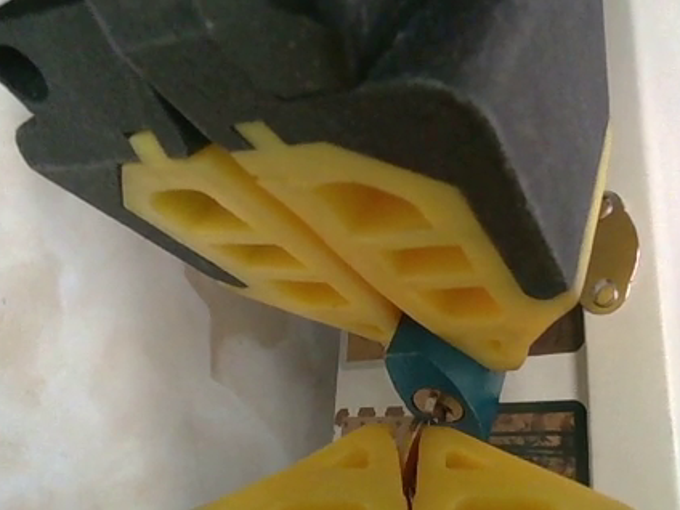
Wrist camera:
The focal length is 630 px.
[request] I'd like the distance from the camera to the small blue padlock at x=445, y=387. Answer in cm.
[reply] 9.4 cm
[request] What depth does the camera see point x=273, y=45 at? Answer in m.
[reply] 0.043 m
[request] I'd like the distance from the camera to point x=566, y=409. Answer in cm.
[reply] 10.6 cm
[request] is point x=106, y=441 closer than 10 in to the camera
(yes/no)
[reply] yes
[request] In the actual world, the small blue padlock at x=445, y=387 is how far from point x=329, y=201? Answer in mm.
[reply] 43 mm
